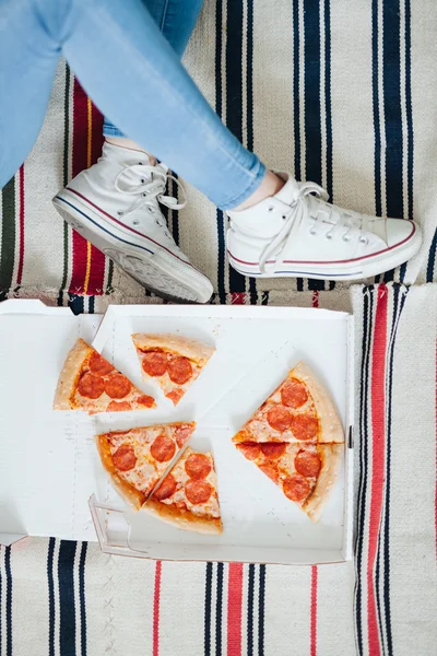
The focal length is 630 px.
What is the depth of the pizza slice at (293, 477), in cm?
115.1
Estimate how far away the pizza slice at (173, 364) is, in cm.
118.8
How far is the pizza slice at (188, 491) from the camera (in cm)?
117.5
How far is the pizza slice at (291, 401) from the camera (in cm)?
116.5
